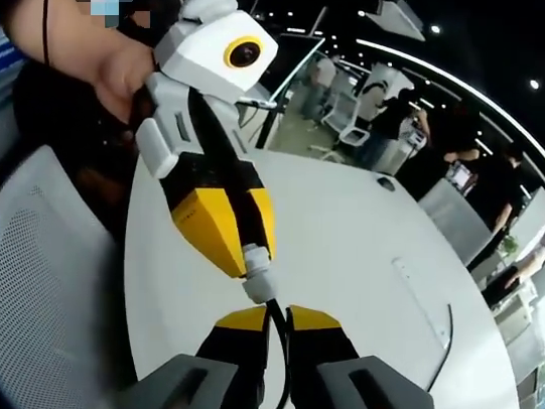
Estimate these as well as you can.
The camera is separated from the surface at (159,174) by 0.091 m.
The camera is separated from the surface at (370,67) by 4.083 m.
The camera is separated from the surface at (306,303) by 0.310 m.
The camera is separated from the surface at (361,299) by 0.352 m.
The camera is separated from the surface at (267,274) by 0.108 m.
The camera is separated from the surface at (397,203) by 0.789 m.
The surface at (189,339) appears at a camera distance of 0.207 m.
